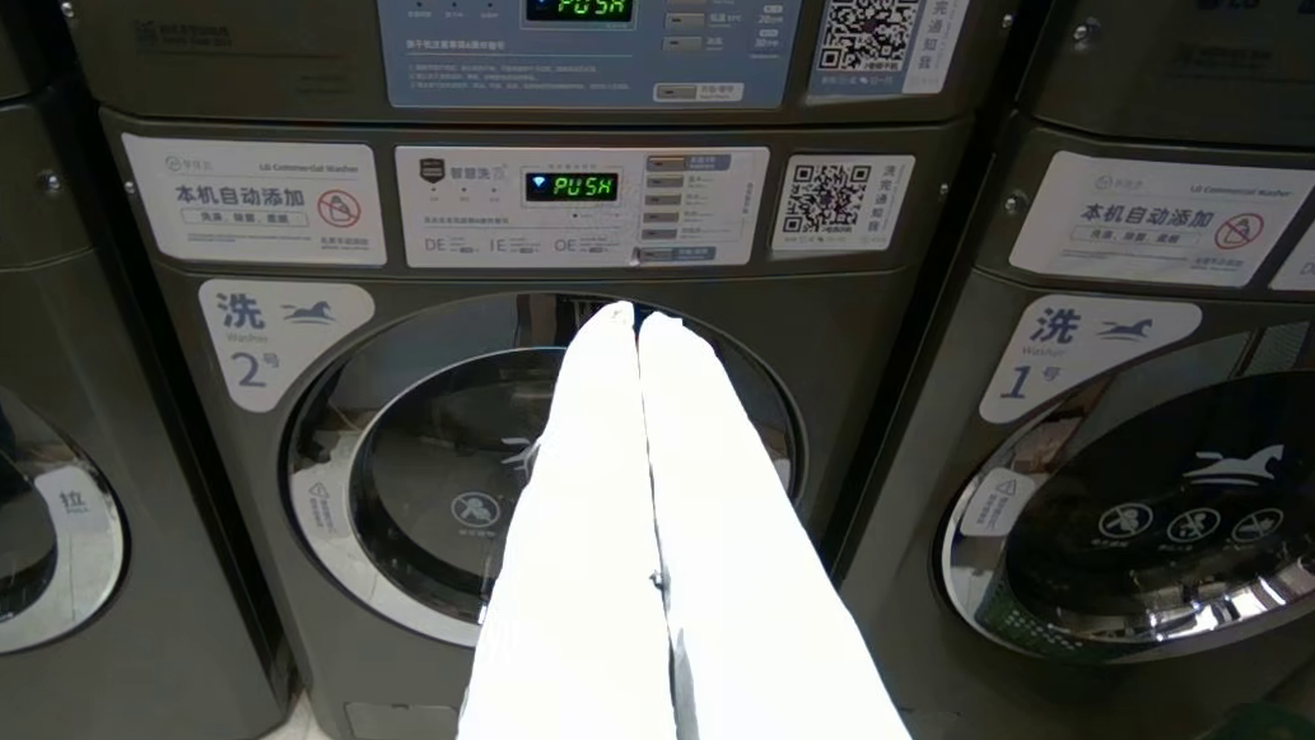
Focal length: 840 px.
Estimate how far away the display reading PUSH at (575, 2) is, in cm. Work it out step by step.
Physical size ≈ 7.0 cm
Endpoints: (526, 2), (633, 2)
Size in pixels = 633 − 526 = 107 px
Depth = focal length × physical size ÷ size in pixels = 840 × 7.0 ÷ 107 = 55.0 cm
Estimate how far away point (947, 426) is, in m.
0.824
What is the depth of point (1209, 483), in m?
0.865
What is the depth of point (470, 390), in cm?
79.4
